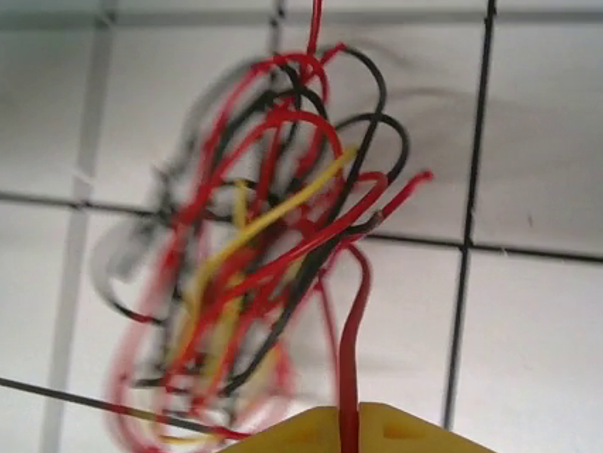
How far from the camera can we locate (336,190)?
0.241 meters

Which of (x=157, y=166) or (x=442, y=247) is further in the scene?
(x=157, y=166)

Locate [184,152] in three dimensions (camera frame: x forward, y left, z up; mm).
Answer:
(283, 58, 37)

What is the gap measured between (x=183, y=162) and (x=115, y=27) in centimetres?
8.6

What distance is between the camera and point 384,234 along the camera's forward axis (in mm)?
245

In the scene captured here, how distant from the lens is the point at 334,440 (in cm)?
7.7

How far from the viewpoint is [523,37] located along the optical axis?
0.762ft

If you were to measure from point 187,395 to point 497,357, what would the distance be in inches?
5.59

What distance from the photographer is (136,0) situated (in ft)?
0.982

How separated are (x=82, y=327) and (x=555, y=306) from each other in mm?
230

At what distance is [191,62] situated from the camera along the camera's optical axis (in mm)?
285

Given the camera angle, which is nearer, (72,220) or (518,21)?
(518,21)

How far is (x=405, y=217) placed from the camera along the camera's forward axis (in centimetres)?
24.3

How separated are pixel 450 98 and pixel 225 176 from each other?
11.1 cm

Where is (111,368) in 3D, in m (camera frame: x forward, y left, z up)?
(0.287, 0.096, -0.072)

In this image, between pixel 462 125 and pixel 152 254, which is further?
pixel 152 254

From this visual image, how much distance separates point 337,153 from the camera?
0.785 ft
